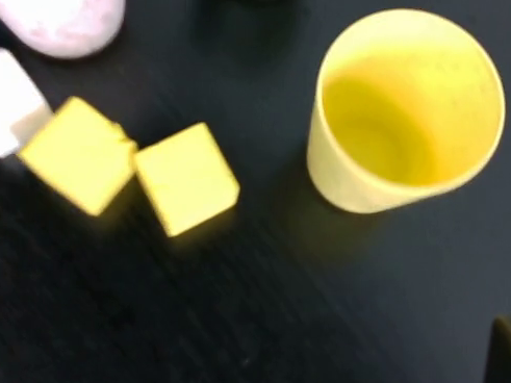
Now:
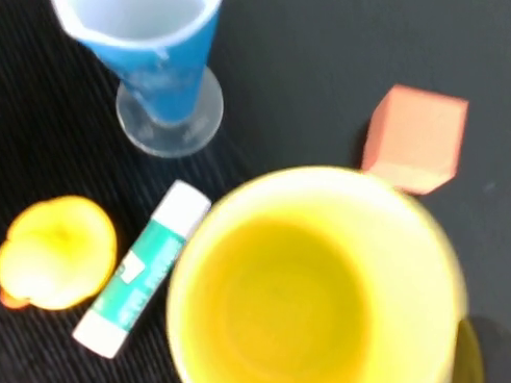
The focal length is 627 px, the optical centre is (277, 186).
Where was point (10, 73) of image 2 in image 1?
out of view
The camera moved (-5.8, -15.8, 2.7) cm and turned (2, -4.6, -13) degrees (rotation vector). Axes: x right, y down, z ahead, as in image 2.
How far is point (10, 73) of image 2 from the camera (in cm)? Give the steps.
Match in image 1: out of view, so can't triangulate
Depth ≈ 32.0 cm
